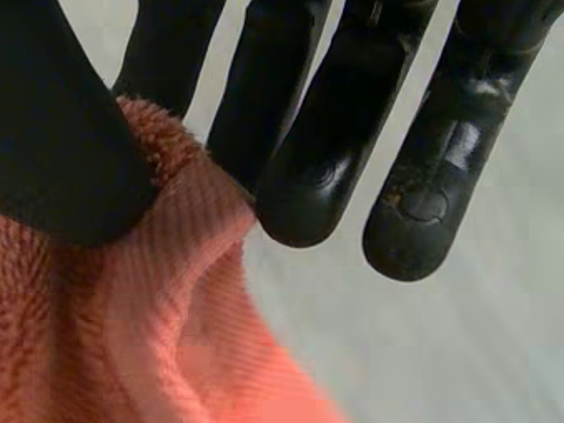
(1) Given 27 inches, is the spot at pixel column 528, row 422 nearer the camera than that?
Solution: yes
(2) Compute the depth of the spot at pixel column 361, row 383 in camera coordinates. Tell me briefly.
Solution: 21.3 inches.
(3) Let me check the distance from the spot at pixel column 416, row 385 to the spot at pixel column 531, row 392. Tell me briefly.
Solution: About 3.3 inches.
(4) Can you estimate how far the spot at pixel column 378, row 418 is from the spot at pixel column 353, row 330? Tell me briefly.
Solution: Approximately 2.9 inches.
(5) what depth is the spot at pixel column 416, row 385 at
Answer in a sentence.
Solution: The depth is 21.0 inches.
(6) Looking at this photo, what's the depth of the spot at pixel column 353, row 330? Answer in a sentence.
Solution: I'd say 21.5 inches.
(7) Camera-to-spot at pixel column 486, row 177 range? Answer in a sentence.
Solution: I'd estimate 21.4 inches.
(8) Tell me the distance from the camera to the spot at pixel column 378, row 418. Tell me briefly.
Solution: Depth: 21.0 inches.
